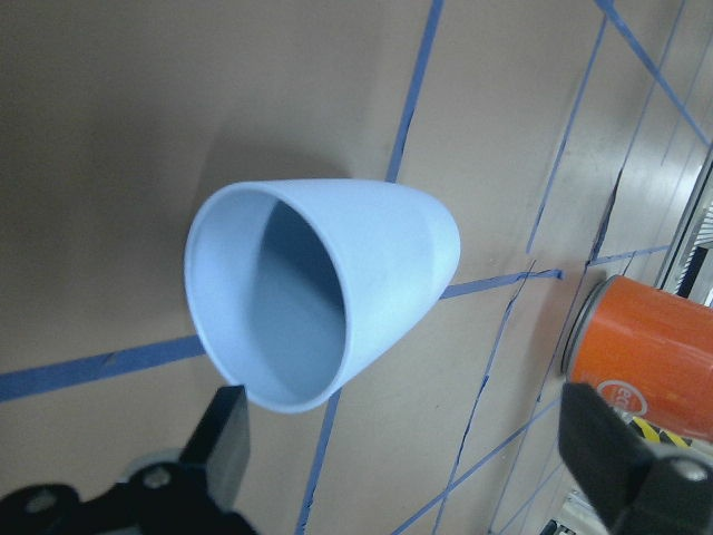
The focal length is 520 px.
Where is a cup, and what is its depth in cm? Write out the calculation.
Pixel: (362, 255)
Edges: (322, 180), (322, 401)
Size in the image = 401 - 180 = 221 px
Physical size ≈ 7.3 cm
Distance from the camera = focal length * physical size / size in the image = 520 * 7.3 / 221 = 17.2 cm
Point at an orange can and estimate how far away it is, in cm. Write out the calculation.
Pixel: (640, 344)
Edges: (631, 412), (675, 295)
Size in the image = sqrt((675 - 631)^2 + (412 - 295)^2) = 125 px
Physical size ≈ 17.0 cm
Distance from the camera = focal length * physical size / size in the image = 520 * 17.0 / 125 = 70.7 cm
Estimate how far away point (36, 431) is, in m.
0.171
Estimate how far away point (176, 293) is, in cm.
19.5
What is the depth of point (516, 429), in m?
0.684
